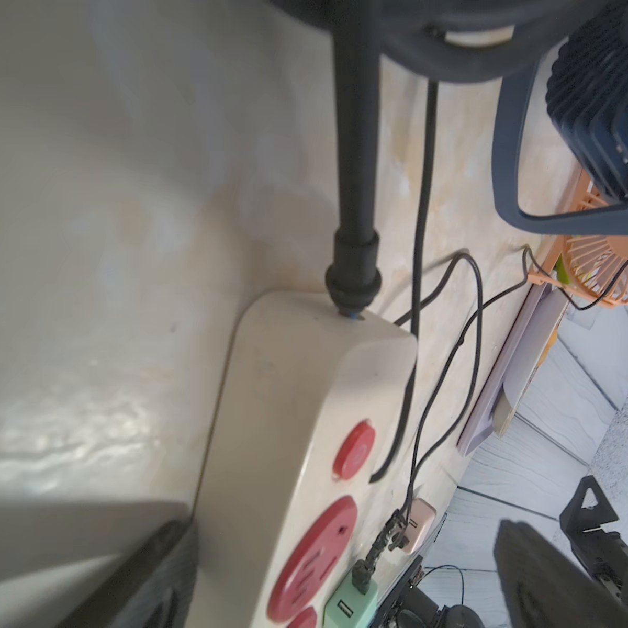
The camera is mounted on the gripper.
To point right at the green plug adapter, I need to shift 0.010 meters right and 0.188 meters down.
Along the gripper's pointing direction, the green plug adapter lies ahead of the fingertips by 0.076 meters.
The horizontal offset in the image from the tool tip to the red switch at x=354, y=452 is 0.005 meters right.
